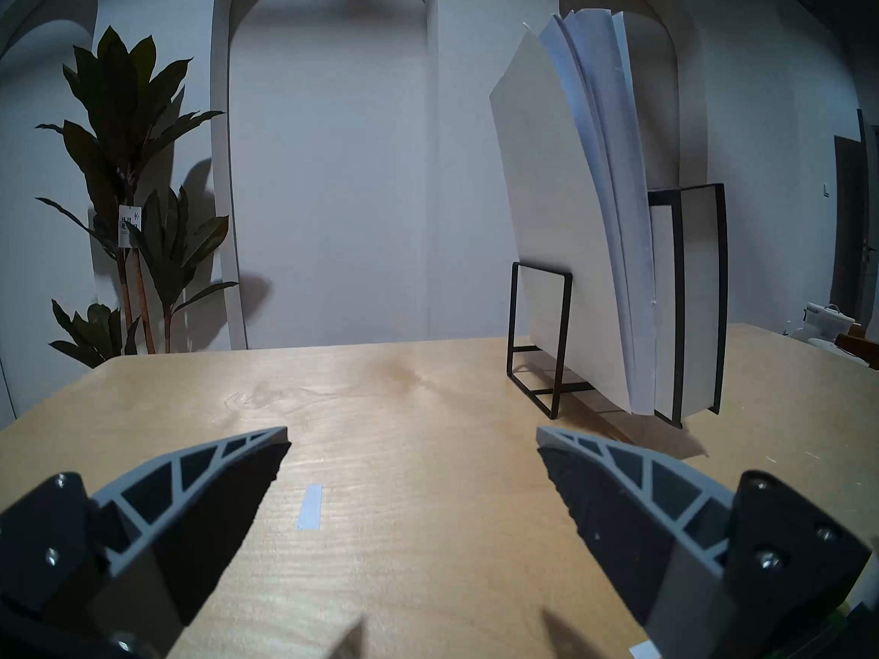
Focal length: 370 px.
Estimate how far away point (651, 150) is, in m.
1.623
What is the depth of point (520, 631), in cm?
14.8
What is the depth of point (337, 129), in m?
1.393
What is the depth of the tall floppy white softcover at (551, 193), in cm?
30.9
